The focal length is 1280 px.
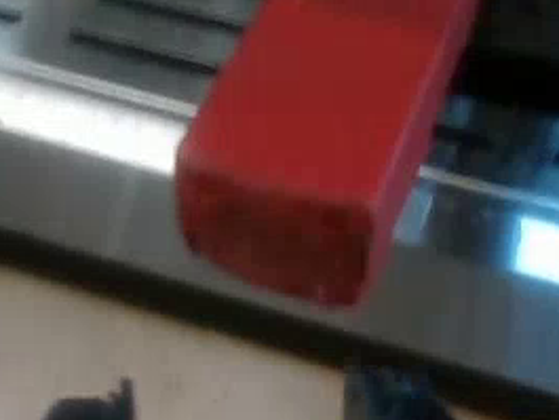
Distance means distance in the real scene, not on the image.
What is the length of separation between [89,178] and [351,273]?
0.517 ft

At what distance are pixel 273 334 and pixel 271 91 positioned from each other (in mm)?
183

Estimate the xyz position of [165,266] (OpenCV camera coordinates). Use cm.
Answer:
(-2.5, 1.2, 28.0)

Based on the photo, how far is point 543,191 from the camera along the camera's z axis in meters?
0.26

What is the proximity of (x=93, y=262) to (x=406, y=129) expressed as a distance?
208 mm

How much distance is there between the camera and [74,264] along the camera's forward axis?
12.83 inches

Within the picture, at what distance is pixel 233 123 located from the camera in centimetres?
12.9

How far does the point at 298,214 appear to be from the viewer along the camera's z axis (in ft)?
0.41

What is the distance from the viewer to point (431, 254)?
259 millimetres

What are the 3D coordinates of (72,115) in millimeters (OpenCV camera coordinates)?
(-45, -21, 281)

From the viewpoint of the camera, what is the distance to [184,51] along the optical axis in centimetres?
29.5

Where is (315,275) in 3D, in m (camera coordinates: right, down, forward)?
(0.004, 0.007, 0.129)

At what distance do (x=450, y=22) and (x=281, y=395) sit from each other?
6.67 inches

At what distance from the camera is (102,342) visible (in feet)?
1.01

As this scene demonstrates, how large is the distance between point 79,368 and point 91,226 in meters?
0.04

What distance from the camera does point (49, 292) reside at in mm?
320

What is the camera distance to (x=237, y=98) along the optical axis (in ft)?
0.43

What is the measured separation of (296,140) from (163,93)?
16.1 centimetres
